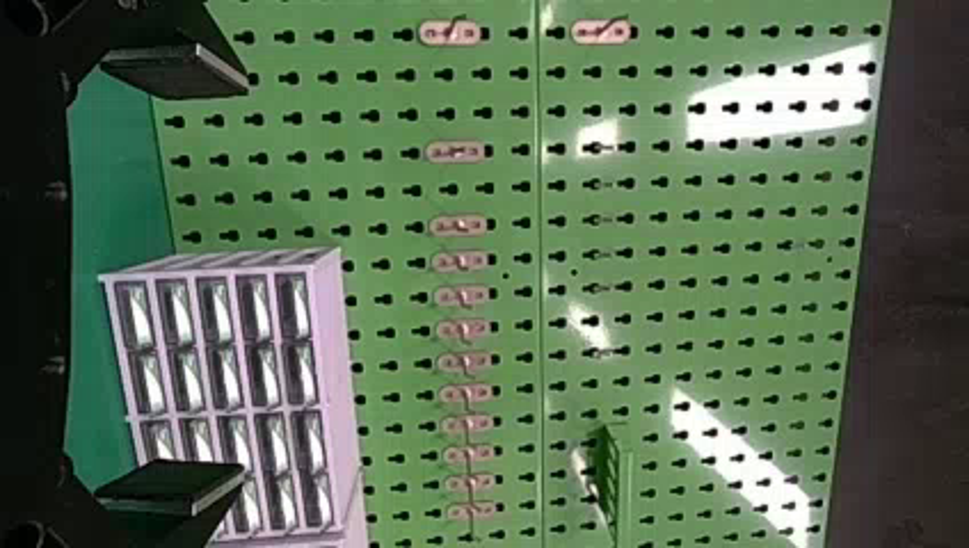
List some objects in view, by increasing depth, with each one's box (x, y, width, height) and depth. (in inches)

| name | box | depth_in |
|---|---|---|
| green pegboard | [155, 0, 734, 548] | 27.8 |
| green metal bracket | [594, 425, 41, 123] | 28.5 |

